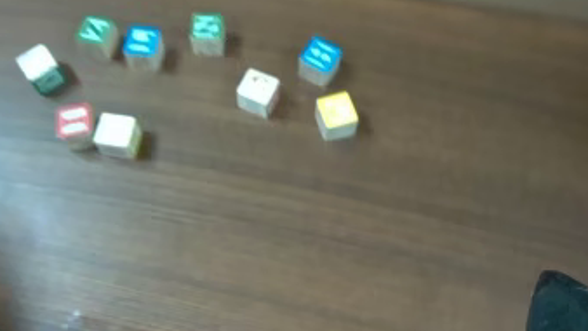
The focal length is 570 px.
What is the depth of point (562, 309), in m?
0.085
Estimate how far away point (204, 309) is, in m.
0.452
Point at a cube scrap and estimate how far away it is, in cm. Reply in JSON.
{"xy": [338, 119], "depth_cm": 50.1}
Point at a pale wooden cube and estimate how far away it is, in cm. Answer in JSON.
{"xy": [117, 136], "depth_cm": 49.9}
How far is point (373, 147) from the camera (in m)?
0.518
